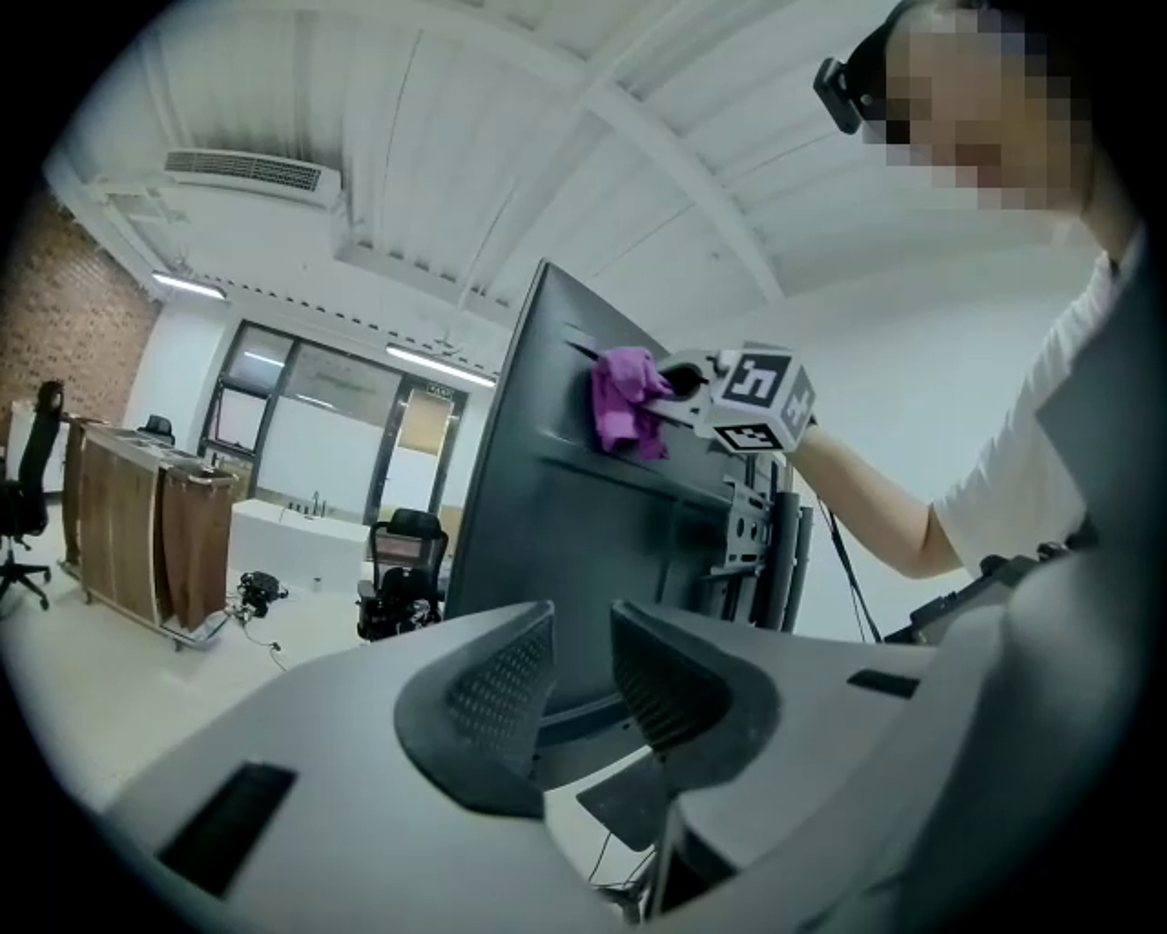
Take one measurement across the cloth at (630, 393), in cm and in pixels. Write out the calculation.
Real size: about 12.1 cm
Edges: (630, 347), (630, 440)
Apparent size = 440 - 347 = 93 px
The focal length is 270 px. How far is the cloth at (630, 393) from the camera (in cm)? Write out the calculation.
Distance from the camera = focal length * real size / apparent size = 270 * 12.1 / 93 = 35.1 cm
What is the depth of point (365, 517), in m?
3.182
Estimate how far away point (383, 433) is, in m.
3.406
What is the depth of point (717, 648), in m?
0.061
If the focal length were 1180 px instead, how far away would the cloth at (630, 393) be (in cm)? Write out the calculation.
Distance from the camera = focal length * real size / apparent size = 1180 * 12.1 / 93 = 153.5 cm
